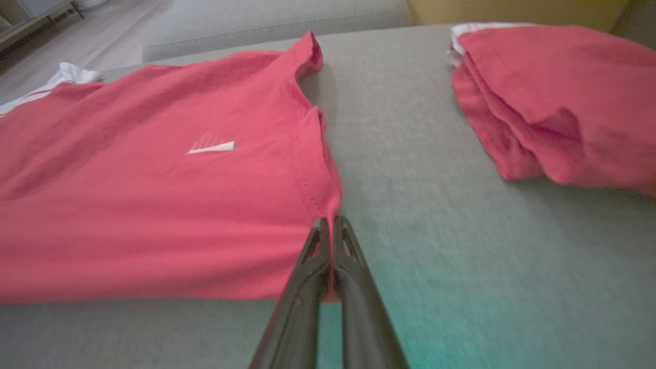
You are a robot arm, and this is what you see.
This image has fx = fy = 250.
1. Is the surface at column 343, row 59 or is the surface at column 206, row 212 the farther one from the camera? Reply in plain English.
From the camera's viewpoint, the farther of the surface at column 343, row 59 and the surface at column 206, row 212 is the surface at column 343, row 59.
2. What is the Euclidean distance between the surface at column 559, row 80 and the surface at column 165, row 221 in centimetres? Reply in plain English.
distance from the surface at column 559, row 80 to the surface at column 165, row 221 is roughly 21.9 centimeters
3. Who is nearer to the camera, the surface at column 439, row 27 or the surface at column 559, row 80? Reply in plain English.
Of the surface at column 439, row 27 and the surface at column 559, row 80, the lower depth value goes to the surface at column 559, row 80.
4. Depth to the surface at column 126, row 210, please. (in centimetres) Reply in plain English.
The estimated depth of the surface at column 126, row 210 from the camera is 13.3 centimeters.
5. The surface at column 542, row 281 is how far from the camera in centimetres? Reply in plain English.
Seen from the camera, the surface at column 542, row 281 lies at a depth of 11.1 centimeters.
